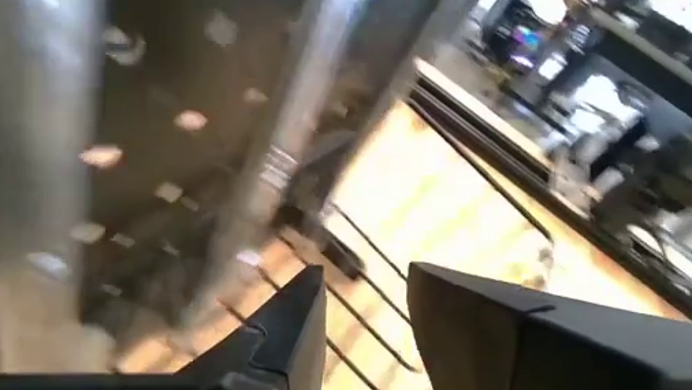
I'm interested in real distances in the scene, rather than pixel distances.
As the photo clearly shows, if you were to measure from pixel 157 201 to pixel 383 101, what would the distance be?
156 millimetres

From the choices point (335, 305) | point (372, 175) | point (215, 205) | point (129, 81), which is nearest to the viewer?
point (129, 81)

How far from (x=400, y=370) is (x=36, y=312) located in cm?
23.7

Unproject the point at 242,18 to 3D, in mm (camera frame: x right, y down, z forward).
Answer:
(-24, -40, 101)

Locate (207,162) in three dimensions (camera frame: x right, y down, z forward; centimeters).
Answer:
(-4.2, -1.0, 13.2)

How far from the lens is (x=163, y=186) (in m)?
0.12

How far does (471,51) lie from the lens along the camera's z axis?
11.480ft

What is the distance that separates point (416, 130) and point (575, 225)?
0.24 meters

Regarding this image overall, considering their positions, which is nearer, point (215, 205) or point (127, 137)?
point (127, 137)

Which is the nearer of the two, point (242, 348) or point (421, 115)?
point (242, 348)

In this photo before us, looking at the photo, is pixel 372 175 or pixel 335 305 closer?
pixel 335 305

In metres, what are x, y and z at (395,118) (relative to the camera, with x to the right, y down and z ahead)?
(0.060, -0.093, 0.547)

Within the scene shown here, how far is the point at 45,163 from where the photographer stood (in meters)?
0.08

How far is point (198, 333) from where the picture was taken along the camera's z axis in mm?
229

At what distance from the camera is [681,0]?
3.165ft

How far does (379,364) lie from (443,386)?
0.21 metres

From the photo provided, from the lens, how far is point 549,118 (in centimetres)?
340.7

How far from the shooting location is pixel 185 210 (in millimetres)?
141

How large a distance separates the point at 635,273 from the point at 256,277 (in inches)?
20.40

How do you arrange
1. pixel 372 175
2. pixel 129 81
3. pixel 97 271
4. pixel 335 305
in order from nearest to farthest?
pixel 129 81, pixel 97 271, pixel 335 305, pixel 372 175

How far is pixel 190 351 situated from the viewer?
0.23 meters

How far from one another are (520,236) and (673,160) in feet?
0.61

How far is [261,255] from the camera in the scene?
0.921 ft
